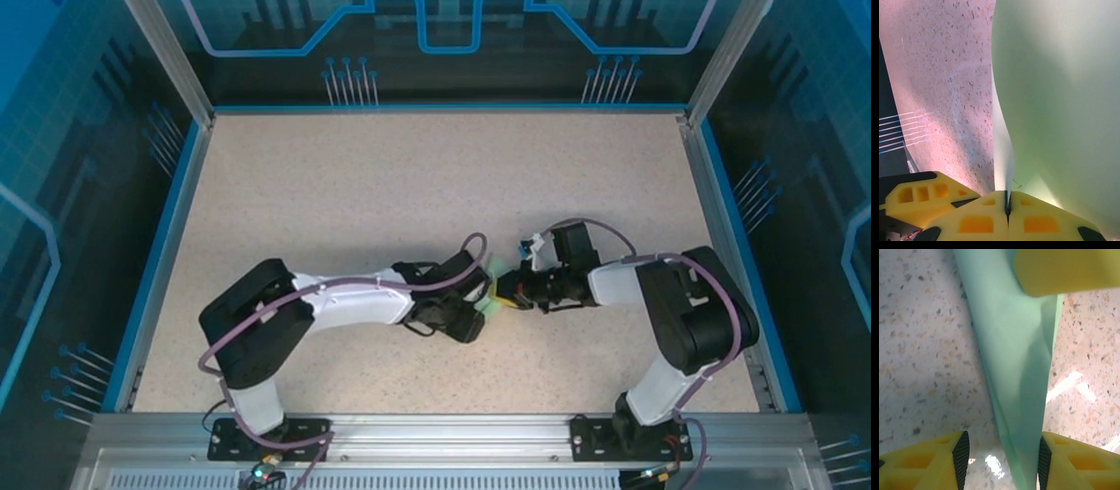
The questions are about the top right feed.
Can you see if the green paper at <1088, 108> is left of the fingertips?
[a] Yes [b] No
[b]
